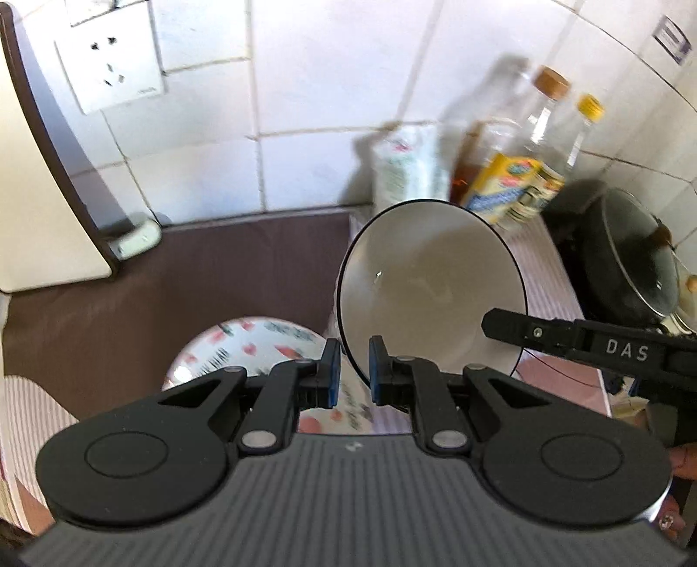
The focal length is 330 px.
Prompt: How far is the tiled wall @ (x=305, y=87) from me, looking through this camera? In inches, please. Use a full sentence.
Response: From the viewpoint of this photo, the tiled wall @ (x=305, y=87) is 10.8 inches away.

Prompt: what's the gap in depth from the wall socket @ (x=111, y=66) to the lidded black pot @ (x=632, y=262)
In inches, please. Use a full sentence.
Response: The lidded black pot @ (x=632, y=262) is farther from the camera than the wall socket @ (x=111, y=66) by 8.1 inches.

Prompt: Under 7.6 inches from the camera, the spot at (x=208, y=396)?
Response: Yes.

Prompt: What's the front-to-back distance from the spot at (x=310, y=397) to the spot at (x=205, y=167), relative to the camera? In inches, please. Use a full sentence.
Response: Along the optical axis, the spot at (x=205, y=167) is offset behind the spot at (x=310, y=397) by 9.4 inches.

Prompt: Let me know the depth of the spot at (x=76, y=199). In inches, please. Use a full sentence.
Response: In this image, the depth of the spot at (x=76, y=199) is roughly 9.7 inches.

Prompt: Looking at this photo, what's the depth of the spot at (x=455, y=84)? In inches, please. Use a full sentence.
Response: As far as I can tell, the spot at (x=455, y=84) is 11.6 inches from the camera.

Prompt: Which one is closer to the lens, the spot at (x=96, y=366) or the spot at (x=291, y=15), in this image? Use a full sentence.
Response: The spot at (x=96, y=366) and the spot at (x=291, y=15) differ in depth, and the closer of them is the spot at (x=291, y=15).

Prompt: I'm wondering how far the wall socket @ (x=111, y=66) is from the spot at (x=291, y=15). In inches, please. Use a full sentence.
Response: The straight-line distance between the spot at (x=291, y=15) and the wall socket @ (x=111, y=66) is 6.3 inches.

